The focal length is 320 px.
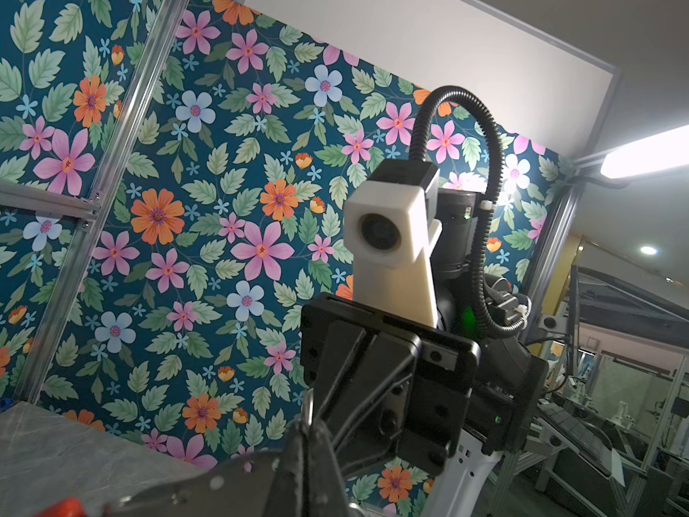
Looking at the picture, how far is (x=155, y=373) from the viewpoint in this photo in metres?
0.68

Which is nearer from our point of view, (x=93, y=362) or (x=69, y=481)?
(x=69, y=481)

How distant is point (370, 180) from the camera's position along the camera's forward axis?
158 mm

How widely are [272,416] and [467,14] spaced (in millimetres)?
1038

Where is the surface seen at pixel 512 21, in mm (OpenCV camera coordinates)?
(413, -552, 845)

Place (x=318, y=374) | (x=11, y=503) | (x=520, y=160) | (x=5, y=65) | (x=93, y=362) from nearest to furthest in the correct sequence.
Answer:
1. (x=318, y=374)
2. (x=5, y=65)
3. (x=11, y=503)
4. (x=93, y=362)
5. (x=520, y=160)

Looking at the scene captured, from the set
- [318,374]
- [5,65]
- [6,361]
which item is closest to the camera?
[318,374]

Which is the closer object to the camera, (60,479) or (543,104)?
(60,479)

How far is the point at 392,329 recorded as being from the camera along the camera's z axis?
0.604 ft

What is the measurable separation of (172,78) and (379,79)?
0.48 meters

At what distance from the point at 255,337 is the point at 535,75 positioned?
92.0cm

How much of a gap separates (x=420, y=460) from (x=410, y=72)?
822 mm

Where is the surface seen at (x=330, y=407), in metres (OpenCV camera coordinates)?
(-0.008, 0.067, 0.152)

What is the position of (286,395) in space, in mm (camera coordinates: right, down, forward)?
(-142, 307, 746)

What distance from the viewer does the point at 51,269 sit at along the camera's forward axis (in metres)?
0.58

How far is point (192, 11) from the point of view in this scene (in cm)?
68.5

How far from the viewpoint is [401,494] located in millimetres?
802

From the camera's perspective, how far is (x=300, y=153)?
0.73m

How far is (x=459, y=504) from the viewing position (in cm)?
45.4

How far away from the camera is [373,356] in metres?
0.17

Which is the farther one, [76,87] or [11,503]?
[76,87]

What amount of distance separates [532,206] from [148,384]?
1000 mm

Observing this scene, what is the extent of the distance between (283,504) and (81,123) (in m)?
0.72
